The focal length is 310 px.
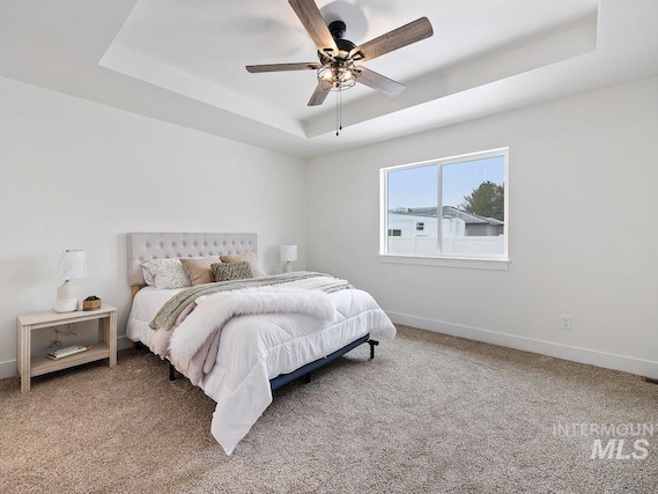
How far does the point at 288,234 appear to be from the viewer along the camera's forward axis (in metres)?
5.02

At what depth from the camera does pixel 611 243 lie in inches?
110

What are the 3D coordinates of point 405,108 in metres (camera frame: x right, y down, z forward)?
(0.77, -1.40, 3.17)

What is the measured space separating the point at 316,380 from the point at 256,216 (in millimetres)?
2660

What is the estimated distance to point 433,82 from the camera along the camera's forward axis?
2.97 meters

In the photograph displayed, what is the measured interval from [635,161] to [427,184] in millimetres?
1913

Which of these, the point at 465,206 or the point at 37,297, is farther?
the point at 465,206

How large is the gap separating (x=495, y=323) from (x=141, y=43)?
418 centimetres

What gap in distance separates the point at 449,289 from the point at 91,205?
3.92 meters

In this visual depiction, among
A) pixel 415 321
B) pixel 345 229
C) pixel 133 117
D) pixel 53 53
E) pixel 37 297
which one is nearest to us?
pixel 53 53

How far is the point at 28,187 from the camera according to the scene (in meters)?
2.68

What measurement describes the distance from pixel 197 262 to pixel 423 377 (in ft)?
8.12

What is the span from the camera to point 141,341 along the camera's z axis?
3.00 metres

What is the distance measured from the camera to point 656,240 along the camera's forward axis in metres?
2.60

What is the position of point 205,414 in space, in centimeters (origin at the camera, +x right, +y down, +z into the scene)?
(-81, 110, 204)

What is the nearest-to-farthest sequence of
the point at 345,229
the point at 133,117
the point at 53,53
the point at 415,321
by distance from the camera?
the point at 53,53 < the point at 133,117 < the point at 415,321 < the point at 345,229

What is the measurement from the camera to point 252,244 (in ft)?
14.4

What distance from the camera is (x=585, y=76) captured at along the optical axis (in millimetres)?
2580

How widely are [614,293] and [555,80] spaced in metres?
1.90

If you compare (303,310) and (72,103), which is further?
(72,103)

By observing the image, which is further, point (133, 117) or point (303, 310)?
point (133, 117)

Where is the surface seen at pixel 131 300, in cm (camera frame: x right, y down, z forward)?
(-209, 56, 329)

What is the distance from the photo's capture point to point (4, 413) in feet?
6.67
